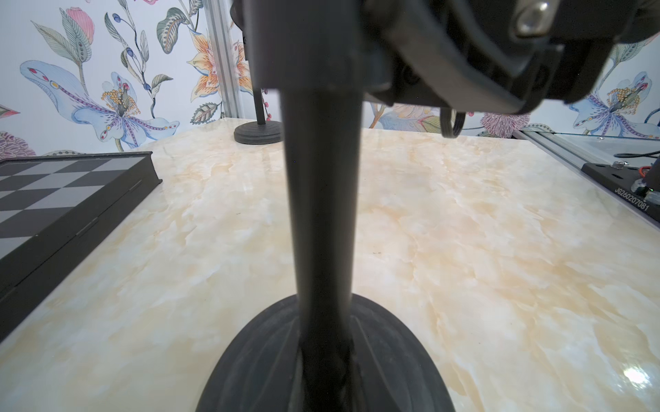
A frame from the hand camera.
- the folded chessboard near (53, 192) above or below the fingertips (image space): above
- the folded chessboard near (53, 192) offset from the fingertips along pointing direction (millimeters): 123
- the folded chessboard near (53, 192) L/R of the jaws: left
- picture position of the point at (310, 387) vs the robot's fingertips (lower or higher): lower
